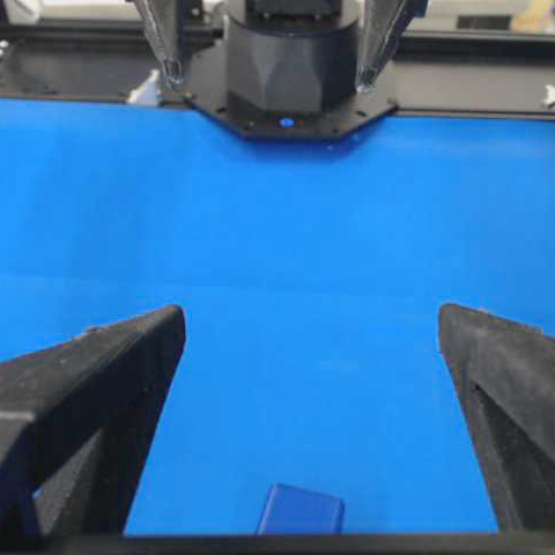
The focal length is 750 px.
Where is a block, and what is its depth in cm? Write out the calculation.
Pixel: (301, 508)
Edge pixels: (264, 508), (345, 508)
Size in the image = 345 − 264 = 81 px
Real size ≈ 4.0 cm
Depth = focal length × real size / size in the image = 750 × 4.0 / 81 = 37.0 cm
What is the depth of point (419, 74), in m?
0.752
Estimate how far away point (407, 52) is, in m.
0.792
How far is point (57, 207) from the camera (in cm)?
58.8
